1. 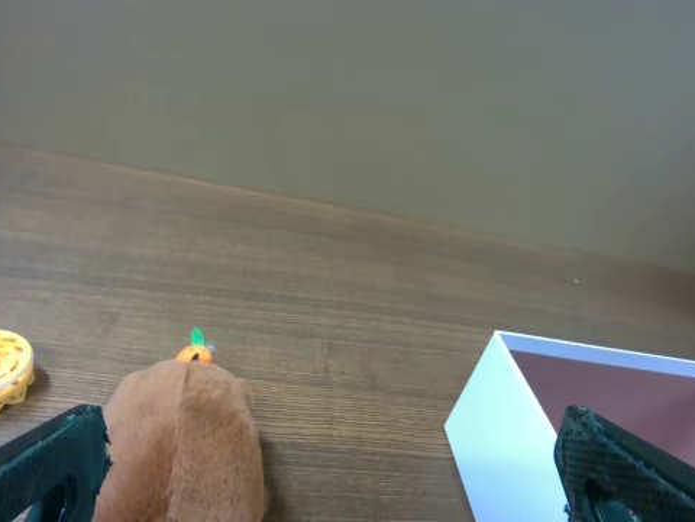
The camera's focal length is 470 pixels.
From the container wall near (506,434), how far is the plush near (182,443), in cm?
17.1

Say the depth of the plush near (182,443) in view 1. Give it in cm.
18.7

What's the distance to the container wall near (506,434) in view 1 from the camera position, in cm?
25.9

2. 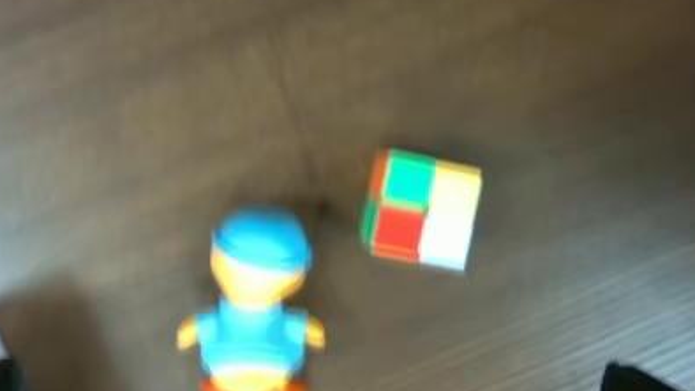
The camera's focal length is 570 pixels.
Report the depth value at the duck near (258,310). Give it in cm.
30.4

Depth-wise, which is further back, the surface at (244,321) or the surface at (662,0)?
surface at (662,0)

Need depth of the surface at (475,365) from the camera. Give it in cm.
35.5

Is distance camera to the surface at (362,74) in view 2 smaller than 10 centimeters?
no

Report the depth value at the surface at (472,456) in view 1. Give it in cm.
29.0

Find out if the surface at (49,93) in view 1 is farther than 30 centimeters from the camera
yes

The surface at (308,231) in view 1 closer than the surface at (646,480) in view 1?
no

